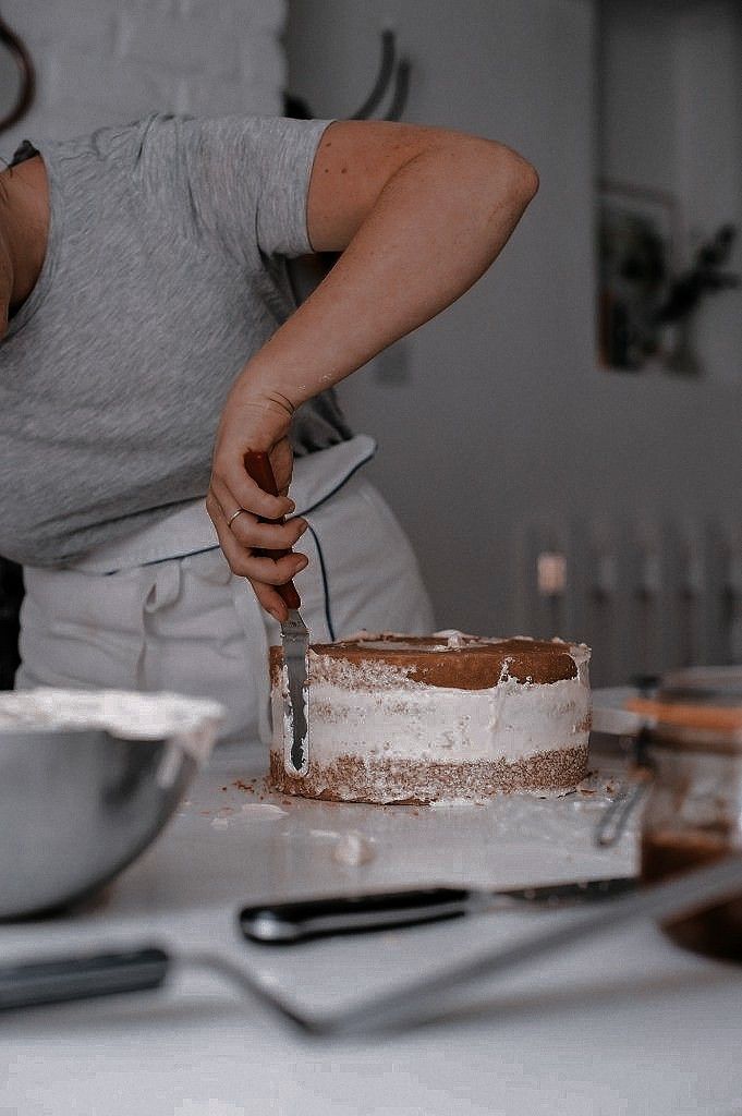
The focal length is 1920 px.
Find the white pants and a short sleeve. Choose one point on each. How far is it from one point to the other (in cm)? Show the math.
White pants: pixel (220, 614), depth ≈ 169.9 cm
Short sleeve: pixel (246, 181), depth ≈ 153.5 cm
Difference in the image plane ≈ 35.2 cm
Depth difference = 169.9 − 153.5 = 16.4 cm
Straight-line distance = √(difference in the image plane² + depth difference²) = √(35.2² + 16.4²) = 38.8 cm
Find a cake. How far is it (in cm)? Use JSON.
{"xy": [437, 716], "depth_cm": 129.3}
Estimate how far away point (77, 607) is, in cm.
174.1
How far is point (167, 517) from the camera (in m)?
1.723
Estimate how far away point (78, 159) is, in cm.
158.1
